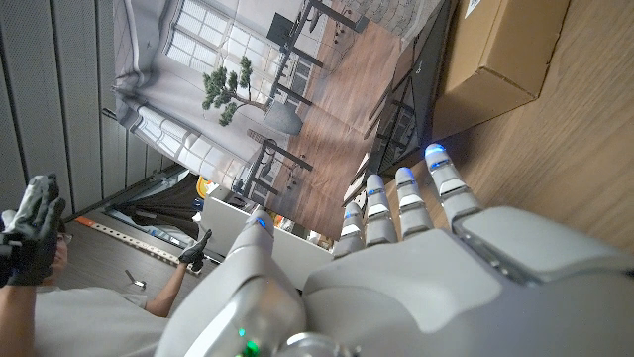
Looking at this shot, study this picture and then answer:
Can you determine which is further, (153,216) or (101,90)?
(153,216)

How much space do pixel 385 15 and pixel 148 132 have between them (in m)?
0.782

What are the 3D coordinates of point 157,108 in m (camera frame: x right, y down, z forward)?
(-0.518, -0.239, 0.706)

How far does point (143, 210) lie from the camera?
1.777 m

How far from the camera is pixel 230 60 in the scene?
61.6 cm

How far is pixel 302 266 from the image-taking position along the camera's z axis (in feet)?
5.401

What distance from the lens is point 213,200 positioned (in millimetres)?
1600

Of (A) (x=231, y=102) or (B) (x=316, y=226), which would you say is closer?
(A) (x=231, y=102)

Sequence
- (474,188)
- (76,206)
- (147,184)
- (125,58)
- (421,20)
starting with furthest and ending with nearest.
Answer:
1. (147,184)
2. (76,206)
3. (125,58)
4. (421,20)
5. (474,188)

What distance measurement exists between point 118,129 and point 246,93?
5.215 feet

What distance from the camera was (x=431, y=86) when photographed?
241 mm

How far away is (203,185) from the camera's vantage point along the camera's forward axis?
1.960 m

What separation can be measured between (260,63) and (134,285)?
1.451m

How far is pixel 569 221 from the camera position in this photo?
0.145 meters

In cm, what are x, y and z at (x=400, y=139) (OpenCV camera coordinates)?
(9.7, -5.4, 25.8)

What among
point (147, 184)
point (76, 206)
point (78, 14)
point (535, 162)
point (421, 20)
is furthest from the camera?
point (147, 184)

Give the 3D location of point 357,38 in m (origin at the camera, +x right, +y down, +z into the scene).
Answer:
(0.097, -0.346, 0.548)

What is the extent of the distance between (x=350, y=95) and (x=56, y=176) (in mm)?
1807

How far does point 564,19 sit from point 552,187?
16.9cm

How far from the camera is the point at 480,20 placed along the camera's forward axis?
23.6 cm

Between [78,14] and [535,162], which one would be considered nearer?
[535,162]

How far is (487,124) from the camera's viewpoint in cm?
25.5

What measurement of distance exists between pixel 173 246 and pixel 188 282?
0.329m
